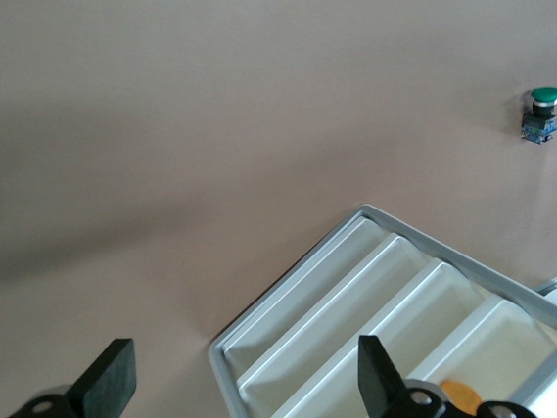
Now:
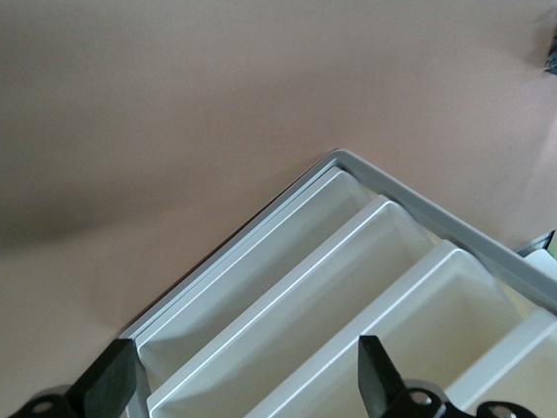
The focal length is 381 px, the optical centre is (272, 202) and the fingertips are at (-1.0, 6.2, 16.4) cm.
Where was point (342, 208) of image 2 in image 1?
[369, 244]
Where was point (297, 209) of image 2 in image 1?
[335, 247]
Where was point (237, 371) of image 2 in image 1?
[297, 365]
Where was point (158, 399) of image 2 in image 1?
[241, 383]
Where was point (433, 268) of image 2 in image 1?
[427, 276]
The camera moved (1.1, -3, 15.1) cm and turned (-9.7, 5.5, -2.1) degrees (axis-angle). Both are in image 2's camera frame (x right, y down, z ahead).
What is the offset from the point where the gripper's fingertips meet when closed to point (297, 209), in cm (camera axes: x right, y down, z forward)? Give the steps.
Match in image 1: (335, 247)
Lens distortion: small
Without the rotation = (335, 247) rotated by (9.7, -5.5, 2.1) degrees = (297, 184)
Shift in y = 184 − 209 = -25 px
Pixels from centre = 184 − 202 = -18 px
Depth = (focal length × move down − pixels from centre × move ahead) / shift = (381 × (-3) − (-18) × 15.1) / (-25) = (-1143 − (-271.8)) / (-25) = -871.2 / (-25) = 34.8 cm
Right of the camera = (x − centre x) × depth / focal length = (297 − 272) × 34.8 / 381 = 2.3 cm
Down from the camera = (y − centre y) × depth / focal length = (209 − 202) × 34.8 / 381 = 0.6 cm
Offset = (right, down, depth) − fingertips = (2.3, 0.6, 34.8) − (-1.0, 6.2, 16.4) = (3.3, -5.6, 18.4) cm
Would closing now pinch that exact spot? no
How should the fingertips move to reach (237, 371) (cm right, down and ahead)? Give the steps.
Match in image 1: (297, 365)
Lens distortion: small
Without the rotation = (297, 365) rotated by (9.7, -5.5, 2.1) degrees = (255, 293)
Shift in y = 293 − 371 = -78 px
Pixels from centre = 293 − 202 = 91 px
Depth = (focal length × move down − pixels from centre × move ahead) / shift = (381 × (-3) − 91 × 15.1) / (-78) = (-1143 − 1374.1) / (-78) = -2517.1 / (-78) = 32.3 cm
Right of the camera = (x − centre x) × depth / focal length = (237 − 272) × 32.3 / 381 = -3.0 cm
Down from the camera = (y − centre y) × depth / focal length = (371 − 202) × 32.3 / 381 = 14.3 cm
Offset = (right, down, depth) − fingertips = (-3.0, 14.3, 32.3) − (-1.0, 6.2, 16.4) = (-2.0, 8.1, 15.9) cm
Would closing now pinch that exact spot? no
